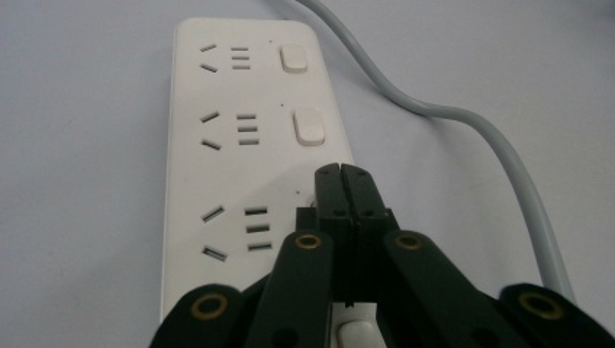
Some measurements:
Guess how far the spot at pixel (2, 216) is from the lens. 4.7 inches
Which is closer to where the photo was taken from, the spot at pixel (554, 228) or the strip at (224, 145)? the strip at (224, 145)
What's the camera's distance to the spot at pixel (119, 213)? 5.0 inches
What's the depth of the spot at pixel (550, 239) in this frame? 4.1 inches
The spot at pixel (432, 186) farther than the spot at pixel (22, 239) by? 1.7 inches
